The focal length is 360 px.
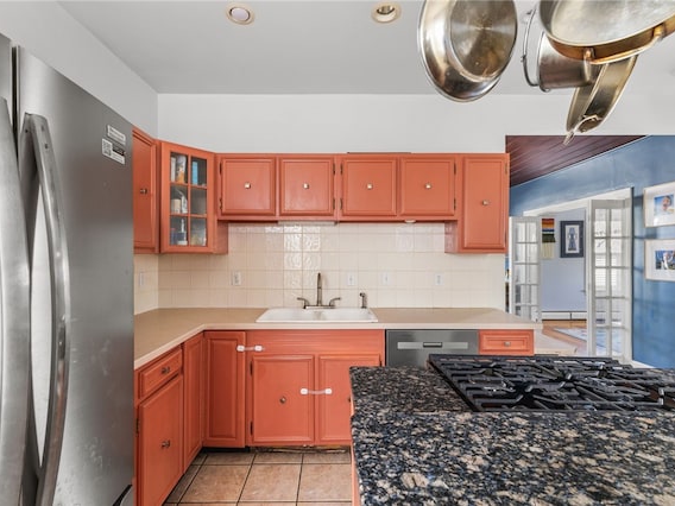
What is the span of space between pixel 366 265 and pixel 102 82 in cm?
214

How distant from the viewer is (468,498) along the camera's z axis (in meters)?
0.52

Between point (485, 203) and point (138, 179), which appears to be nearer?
point (138, 179)

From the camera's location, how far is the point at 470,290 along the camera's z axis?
9.60 ft

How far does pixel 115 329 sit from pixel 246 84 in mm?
2208

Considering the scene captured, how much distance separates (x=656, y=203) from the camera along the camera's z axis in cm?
376

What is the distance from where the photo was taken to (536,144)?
3926mm

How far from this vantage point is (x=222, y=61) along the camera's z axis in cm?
241

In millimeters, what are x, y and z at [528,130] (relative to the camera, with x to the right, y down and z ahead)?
(1508, -974, 2912)

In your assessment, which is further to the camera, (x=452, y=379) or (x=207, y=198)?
(x=207, y=198)

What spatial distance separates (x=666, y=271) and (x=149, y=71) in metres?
4.92

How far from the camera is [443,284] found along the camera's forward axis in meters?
2.92

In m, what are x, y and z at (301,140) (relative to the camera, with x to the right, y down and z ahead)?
(-0.29, -0.89, 2.89)

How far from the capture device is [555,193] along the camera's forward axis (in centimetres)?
536

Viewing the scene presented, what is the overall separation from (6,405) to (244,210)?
6.56 ft

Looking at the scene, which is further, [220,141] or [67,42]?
[220,141]

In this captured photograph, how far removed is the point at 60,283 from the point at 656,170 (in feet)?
16.3

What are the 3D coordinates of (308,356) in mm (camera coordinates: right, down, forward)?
(-187, 663, 2317)

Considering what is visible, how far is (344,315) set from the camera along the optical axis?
2802 millimetres

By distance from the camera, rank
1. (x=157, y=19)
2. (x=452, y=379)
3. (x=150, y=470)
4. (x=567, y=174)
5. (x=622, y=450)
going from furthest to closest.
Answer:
(x=567, y=174)
(x=157, y=19)
(x=150, y=470)
(x=452, y=379)
(x=622, y=450)

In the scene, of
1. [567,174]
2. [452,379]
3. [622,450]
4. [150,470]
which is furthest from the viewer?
[567,174]

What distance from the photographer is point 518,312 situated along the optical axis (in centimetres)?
524

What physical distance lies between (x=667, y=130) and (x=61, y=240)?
3.97m
